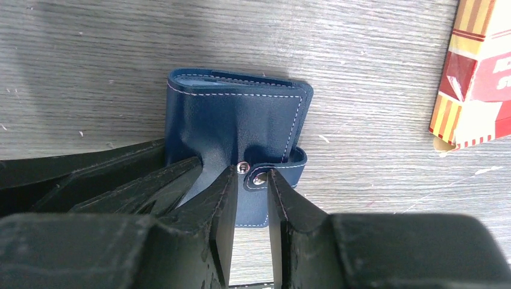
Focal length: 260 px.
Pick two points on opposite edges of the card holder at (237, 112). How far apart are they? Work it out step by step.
Physical size ≈ 8.2 cm
Edge pixels: (165, 142), (306, 156)
Size in the image = sqrt((306 - 165)^2 + (156 - 142)^2) = 142 px
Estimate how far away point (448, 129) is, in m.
0.17
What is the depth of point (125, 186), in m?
0.11
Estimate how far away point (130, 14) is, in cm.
11.5
